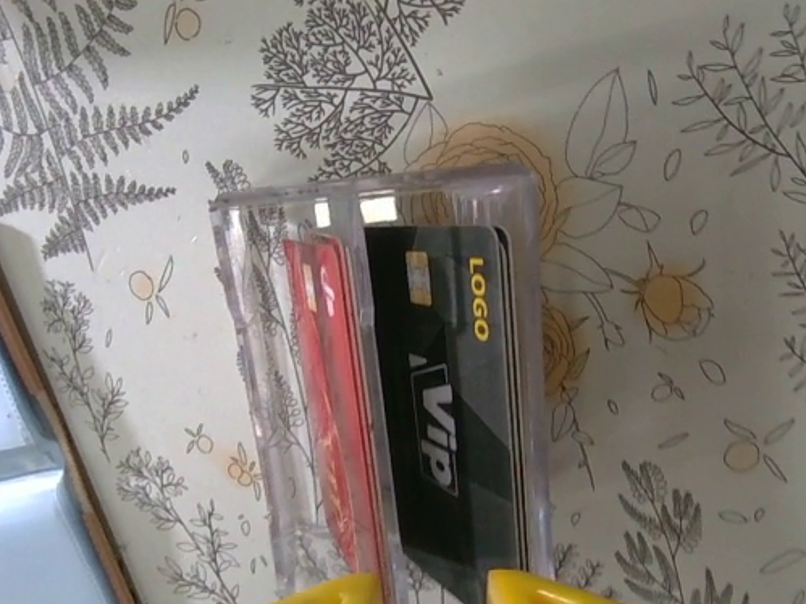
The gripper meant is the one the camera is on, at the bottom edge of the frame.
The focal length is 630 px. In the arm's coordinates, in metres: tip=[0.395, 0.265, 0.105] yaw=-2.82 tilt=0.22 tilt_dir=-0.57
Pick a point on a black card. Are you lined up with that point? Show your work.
Black card: at (440, 275)
Spot straight below the gripper: (459, 479)
Offset right in the picture ≈ -0.003 m
Offset up in the picture ≈ 0.042 m
Picture right, in the arm's axes = (cos(yaw), sin(yaw)) = (cos(-2.82), sin(-2.82)) = (-0.949, -0.316)
Picture up, in the arm's axes = (-sin(yaw), cos(yaw)) = (0.316, -0.949)
Move = offset right * picture right + offset up * picture up = -0.003 * (-0.949, -0.316) + 0.042 * (0.316, -0.949) = (0.016, -0.039) m
Target = tip + move = (0.395, 0.265) + (0.016, -0.039) = (0.411, 0.226) m
Distance to move = sqrt(0.016^2 + (-0.039)^2) = 0.042 m
Lined up (within 0.02 m)? 0.042 >= 0.02, so no
